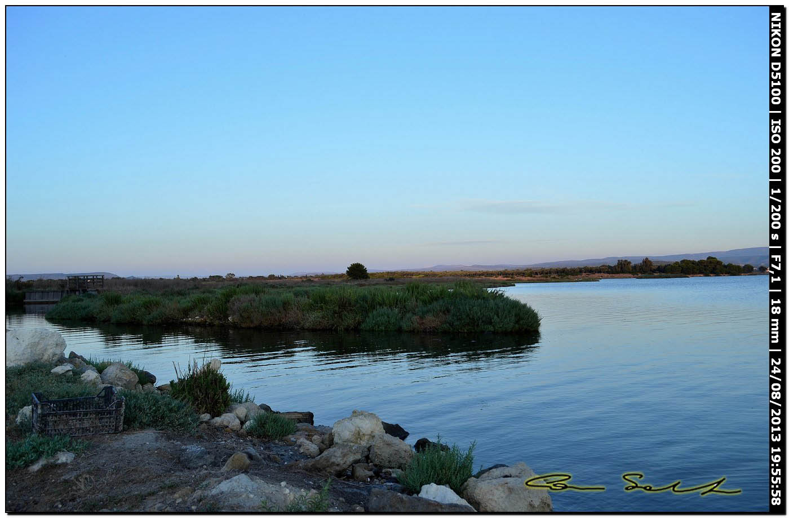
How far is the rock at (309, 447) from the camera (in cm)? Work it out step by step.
Edges: (296, 442), (319, 453)
Physical size ≈ 36.7 cm
Apparent size = √((319 - 296)² + (453 - 442)²) = 25 px
Focal length ≈ 570 px
Distance from the camera = focal length × physical size / apparent size = 570 × 36.7 / 25 = 836.8 cm
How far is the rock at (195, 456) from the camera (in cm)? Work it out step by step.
Edges: (179, 456), (214, 456)
Physical size ≈ 39.0 cm
Apparent size = 214 - 179 = 35 px
Distance from the camera = focal length × physical size / apparent size = 570 × 39.0 / 35 = 635.1 cm
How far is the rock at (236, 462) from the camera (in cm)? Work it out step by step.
Edges: (224, 463), (250, 463)
Physical size ≈ 26.9 cm
Apparent size = 250 - 224 = 26 px
Distance from the camera = focal length × physical size / apparent size = 570 × 26.9 / 26 = 589.7 cm
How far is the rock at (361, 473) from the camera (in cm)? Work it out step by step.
Edges: (351, 473), (375, 473)
Physical size ≈ 28.8 cm
Apparent size = 375 - 351 = 24 px
Distance from the camera = focal length × physical size / apparent size = 570 × 28.8 / 24 = 684.0 cm
